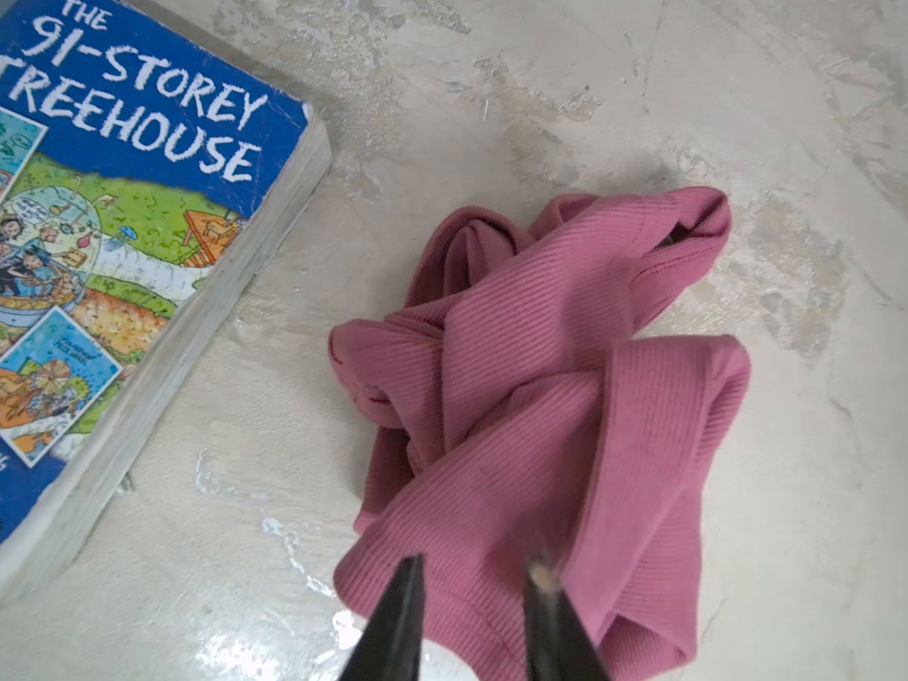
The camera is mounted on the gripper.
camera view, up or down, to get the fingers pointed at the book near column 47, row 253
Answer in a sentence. It has to go up to point at the book near column 47, row 253.
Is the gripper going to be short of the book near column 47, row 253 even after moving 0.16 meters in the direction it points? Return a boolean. False
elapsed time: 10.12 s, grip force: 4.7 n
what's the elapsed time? the elapsed time is 10.12 s.
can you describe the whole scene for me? a bunched-up pink ribbed cloth lies in the middle of a scuffed, light-coloured surface. a thick paperback with a colourful illustrated cover sits at the left, partly out of view. two dark gripper fingers poke in from the bottom edge.
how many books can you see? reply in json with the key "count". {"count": 1}
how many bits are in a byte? eight bits
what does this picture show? a gripper's dark fingers reach toward a crumpled piece of fabric on a worn, pale surface, with a paperback lying nearby.
